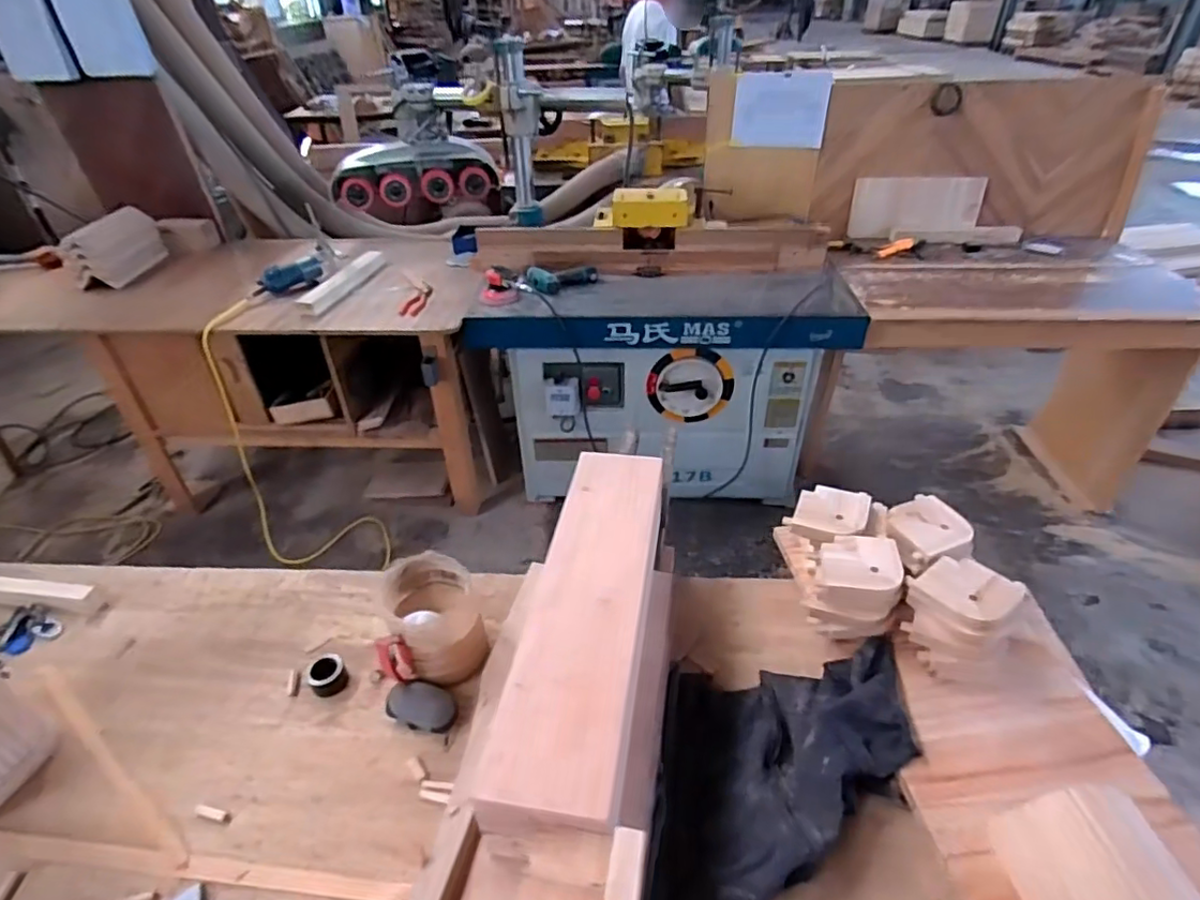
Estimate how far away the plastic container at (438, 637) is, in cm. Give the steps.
Edge pixels: (442, 583), (442, 685)
Physical size ≈ 13.6 cm
Size in the image = 685 − 583 = 102 px
Focal length ≈ 620 px
Distance from the camera = focal length × physical size ÷ size in the image = 620 × 13.6 ÷ 102 = 82.7 cm
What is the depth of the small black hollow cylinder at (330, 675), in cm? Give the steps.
Edge pixels: (307, 684), (346, 668)
Physical size ≈ 5.5 cm
Size in the image = √((346 − 307)² + (684 − 668)²) = 42 px
Distance from the camera = focal length × physical size ÷ size in the image = 620 × 5.5 ÷ 42 = 81.2 cm
